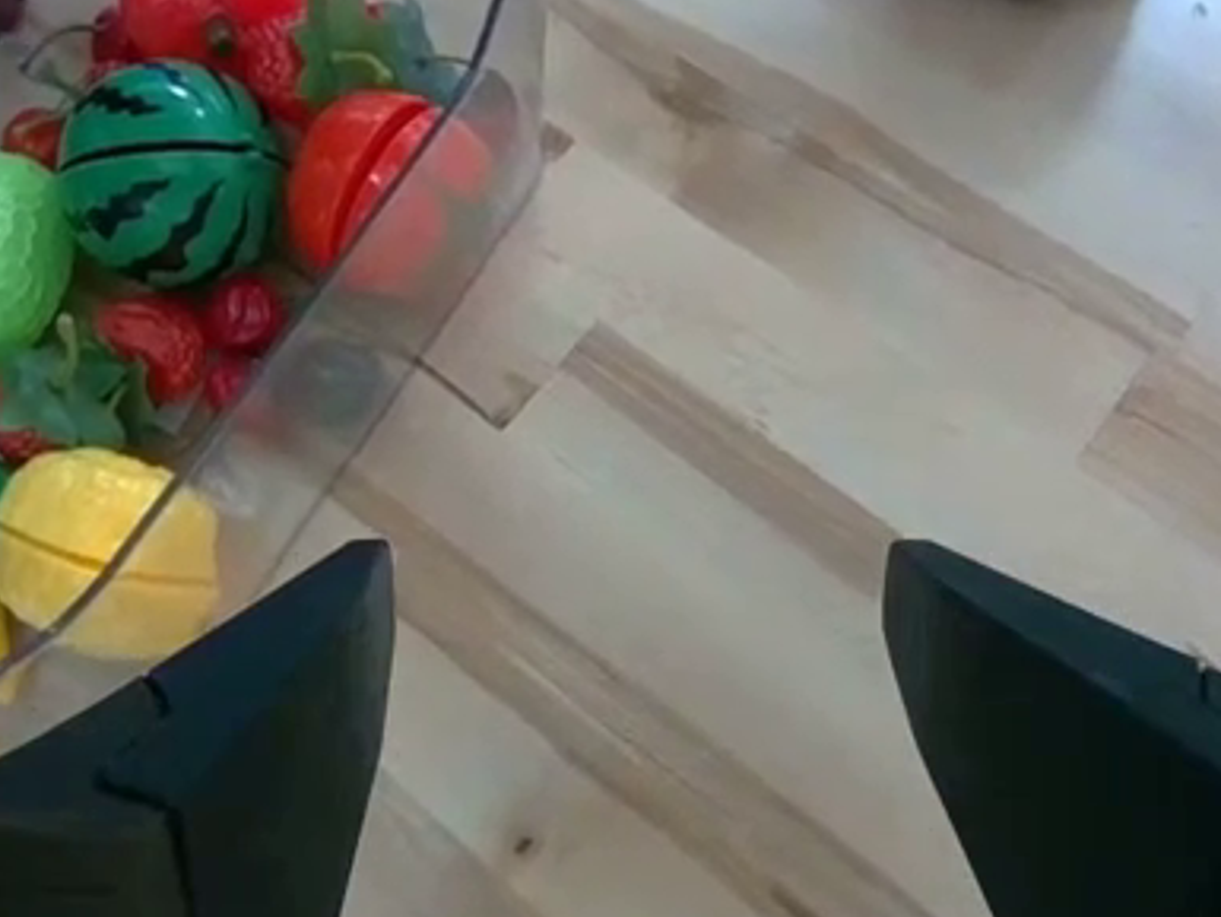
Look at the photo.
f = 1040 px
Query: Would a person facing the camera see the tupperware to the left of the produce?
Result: Yes
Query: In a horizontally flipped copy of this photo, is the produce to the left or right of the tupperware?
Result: Right
